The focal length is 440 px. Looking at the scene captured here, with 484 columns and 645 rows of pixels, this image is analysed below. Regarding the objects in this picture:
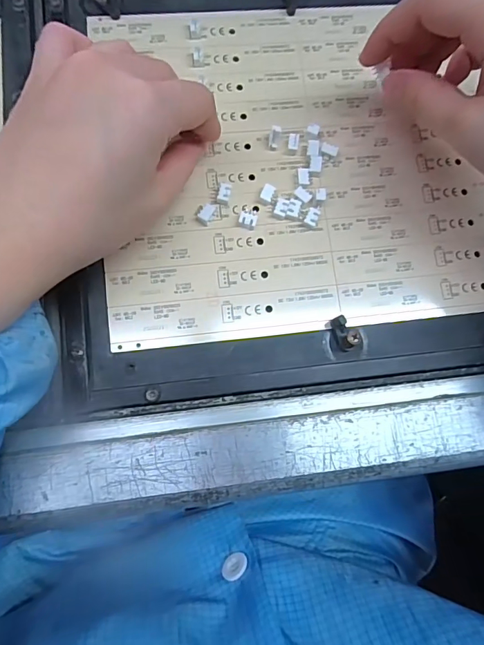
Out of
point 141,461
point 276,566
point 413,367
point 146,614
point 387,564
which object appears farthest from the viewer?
point 387,564

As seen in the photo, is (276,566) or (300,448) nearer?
(300,448)

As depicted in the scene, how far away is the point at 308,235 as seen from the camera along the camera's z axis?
0.851 feet

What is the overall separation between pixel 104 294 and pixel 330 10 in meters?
0.235

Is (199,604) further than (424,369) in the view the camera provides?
Yes

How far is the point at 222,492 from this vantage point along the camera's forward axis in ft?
0.732

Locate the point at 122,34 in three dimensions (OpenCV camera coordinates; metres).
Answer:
(-0.074, -0.179, 0.273)

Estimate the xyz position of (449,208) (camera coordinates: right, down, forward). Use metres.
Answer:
(0.127, -0.070, 0.269)

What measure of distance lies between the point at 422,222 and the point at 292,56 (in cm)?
13.3

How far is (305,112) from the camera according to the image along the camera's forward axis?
0.273 metres

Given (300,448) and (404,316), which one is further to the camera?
(404,316)

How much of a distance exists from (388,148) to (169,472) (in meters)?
0.228

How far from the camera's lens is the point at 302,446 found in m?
0.230

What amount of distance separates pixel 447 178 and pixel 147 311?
0.653ft

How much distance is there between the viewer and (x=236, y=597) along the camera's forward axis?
0.294 metres

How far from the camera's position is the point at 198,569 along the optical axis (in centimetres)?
32.5

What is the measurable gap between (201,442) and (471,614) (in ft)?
0.584

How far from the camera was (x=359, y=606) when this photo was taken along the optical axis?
0.263 meters

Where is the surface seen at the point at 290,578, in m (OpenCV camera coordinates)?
(0.032, 0.171, 0.294)

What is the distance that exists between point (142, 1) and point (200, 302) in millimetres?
198

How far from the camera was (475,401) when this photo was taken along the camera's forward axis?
24.1 centimetres

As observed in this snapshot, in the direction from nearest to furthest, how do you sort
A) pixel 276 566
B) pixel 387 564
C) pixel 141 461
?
pixel 141 461 < pixel 276 566 < pixel 387 564

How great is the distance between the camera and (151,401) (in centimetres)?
22.6
